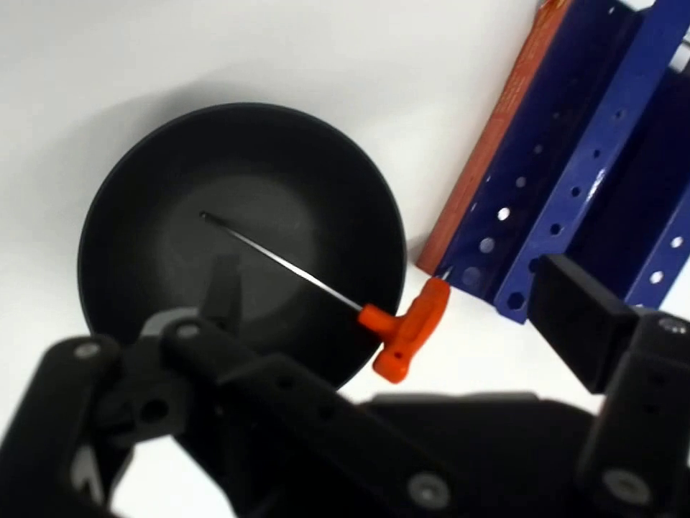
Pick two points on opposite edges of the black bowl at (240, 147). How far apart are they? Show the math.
Actual size ≈ 18.2 cm
Edge pixels: (94, 200), (405, 268)
Size in pixels = √((405 − 94)² + (268 − 200)²) = 318 px
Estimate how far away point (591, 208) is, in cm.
38.0
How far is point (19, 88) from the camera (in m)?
0.334
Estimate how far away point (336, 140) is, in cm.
30.4
